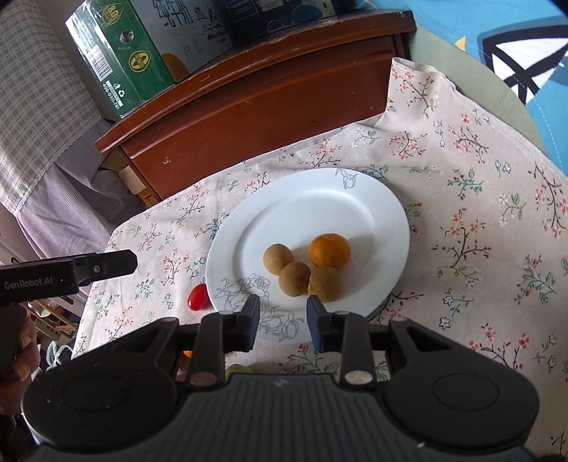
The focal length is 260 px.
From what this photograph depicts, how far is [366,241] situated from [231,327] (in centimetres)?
17.1

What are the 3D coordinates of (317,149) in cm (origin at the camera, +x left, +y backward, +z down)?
(-5.4, -36.1, -12.7)

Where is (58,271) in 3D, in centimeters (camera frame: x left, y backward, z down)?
(12.9, -11.3, 1.9)

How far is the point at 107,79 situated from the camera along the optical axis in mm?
260

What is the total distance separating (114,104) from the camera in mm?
294

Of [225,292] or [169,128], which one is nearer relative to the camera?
[225,292]

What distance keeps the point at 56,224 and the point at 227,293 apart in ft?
1.849

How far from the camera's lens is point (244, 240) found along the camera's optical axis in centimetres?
29.2

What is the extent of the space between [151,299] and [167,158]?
21.8cm

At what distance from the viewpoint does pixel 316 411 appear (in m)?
0.046

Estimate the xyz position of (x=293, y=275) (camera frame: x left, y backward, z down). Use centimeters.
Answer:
(-1.1, -21.4, 3.0)

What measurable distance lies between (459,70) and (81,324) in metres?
0.603

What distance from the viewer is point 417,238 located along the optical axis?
0.219 m

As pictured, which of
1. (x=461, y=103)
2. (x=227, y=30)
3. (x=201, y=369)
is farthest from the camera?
(x=227, y=30)

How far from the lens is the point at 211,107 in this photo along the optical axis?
1.052 feet

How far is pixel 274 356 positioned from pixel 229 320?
0.120m

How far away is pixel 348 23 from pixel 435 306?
31.2 centimetres

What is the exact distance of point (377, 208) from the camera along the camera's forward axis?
24.5cm

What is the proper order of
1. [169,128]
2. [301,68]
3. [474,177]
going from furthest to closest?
[169,128]
[301,68]
[474,177]

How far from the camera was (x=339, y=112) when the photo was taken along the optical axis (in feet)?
1.100

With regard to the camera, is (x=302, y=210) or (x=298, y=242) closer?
(x=298, y=242)

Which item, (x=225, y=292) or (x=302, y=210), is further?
(x=302, y=210)

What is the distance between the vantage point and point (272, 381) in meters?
0.056
